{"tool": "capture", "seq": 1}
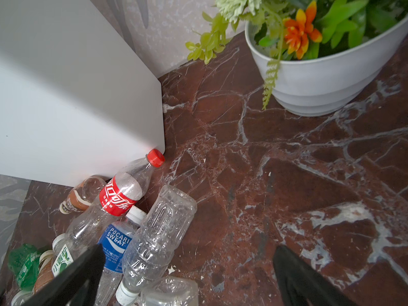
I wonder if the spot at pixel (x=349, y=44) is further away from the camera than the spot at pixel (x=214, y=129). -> nope
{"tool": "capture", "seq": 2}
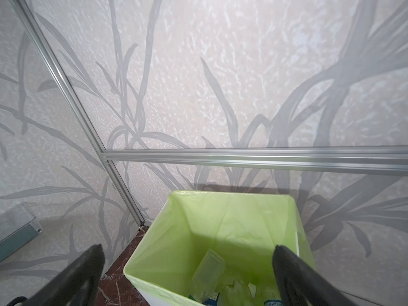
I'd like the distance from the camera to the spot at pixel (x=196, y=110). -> Looks like 0.42 m.
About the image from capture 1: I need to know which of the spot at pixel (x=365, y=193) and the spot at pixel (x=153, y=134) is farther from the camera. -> Probably the spot at pixel (x=153, y=134).
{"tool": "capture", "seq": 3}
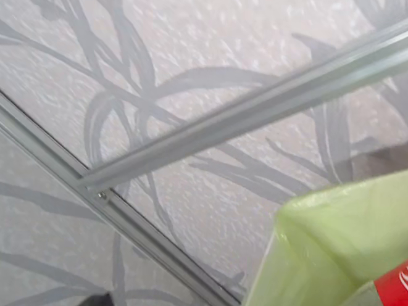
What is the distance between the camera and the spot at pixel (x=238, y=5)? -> Roughly 0.40 m from the viewpoint.
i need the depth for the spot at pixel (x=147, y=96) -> 0.58 m.
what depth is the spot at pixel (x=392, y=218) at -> It's roughly 0.36 m from the lens.
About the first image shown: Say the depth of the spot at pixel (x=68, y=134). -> Roughly 0.22 m.
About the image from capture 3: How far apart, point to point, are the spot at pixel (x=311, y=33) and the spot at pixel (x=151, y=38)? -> I'd say 0.20 m.
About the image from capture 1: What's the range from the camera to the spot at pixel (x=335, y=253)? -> I'd estimate 0.19 m.
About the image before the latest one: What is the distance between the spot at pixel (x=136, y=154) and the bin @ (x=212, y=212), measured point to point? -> It comes to 0.33 m.
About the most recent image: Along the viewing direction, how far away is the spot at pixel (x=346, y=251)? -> Roughly 0.43 m.
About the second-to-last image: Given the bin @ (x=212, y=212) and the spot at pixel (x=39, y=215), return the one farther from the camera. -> The spot at pixel (x=39, y=215) is farther.
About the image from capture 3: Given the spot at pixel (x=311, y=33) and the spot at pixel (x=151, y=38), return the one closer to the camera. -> The spot at pixel (x=311, y=33), I think.
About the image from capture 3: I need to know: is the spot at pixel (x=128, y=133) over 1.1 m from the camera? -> nope
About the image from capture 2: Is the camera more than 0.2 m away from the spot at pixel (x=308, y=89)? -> yep
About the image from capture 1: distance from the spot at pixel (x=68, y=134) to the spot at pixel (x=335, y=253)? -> approx 0.35 m
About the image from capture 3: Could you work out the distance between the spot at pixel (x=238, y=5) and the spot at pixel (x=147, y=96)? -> Roughly 0.21 m in a straight line.
